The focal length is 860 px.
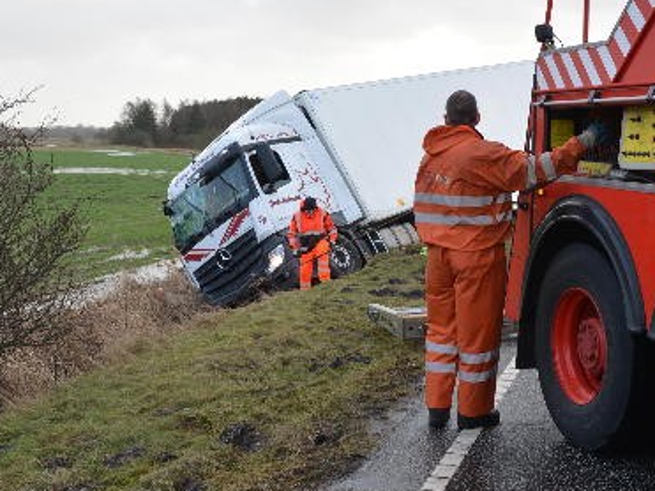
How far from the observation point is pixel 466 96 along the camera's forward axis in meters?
4.85

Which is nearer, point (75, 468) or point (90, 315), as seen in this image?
point (75, 468)

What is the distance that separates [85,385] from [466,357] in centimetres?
440

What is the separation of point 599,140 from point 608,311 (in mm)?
886

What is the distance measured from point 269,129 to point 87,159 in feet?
202

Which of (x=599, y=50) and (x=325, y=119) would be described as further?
(x=325, y=119)

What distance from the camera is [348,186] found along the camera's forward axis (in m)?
15.0

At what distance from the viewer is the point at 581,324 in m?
4.71

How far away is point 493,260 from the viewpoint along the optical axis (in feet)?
15.6

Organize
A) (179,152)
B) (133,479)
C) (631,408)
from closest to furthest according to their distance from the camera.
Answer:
(631,408) → (133,479) → (179,152)

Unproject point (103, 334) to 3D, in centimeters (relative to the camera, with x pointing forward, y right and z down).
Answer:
(1203, -313, 124)

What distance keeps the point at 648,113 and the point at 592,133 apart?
0.42m

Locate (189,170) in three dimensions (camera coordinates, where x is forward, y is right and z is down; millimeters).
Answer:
(15614, -2513, -1375)

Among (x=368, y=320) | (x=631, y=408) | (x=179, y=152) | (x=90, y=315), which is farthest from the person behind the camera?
(x=179, y=152)

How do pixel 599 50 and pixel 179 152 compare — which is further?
pixel 179 152

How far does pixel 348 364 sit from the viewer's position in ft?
21.8

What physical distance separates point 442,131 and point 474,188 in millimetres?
436

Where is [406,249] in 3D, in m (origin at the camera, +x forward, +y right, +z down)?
(14.13, 1.31, 0.07)

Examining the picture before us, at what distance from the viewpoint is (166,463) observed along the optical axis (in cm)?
504

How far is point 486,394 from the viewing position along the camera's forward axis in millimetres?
4843

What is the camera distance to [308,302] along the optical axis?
9.60m

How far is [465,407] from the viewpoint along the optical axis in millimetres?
4858

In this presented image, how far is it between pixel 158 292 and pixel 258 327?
839 cm
